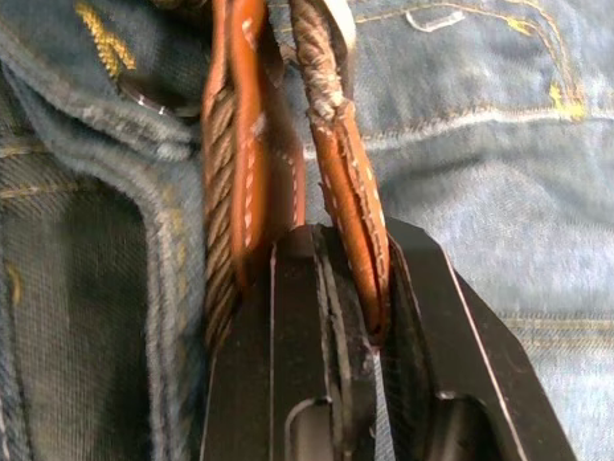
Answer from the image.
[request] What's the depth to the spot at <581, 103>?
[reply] 17.0 cm.
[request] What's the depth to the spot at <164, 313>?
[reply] 7.9 cm.
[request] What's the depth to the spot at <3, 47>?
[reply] 8.7 cm.
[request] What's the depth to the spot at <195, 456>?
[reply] 7.7 cm.
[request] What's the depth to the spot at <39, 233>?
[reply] 9.3 cm.
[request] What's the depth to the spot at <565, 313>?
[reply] 14.7 cm.
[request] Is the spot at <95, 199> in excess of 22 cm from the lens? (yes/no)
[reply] No.
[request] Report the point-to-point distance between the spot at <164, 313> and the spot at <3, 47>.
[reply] 5.4 cm.
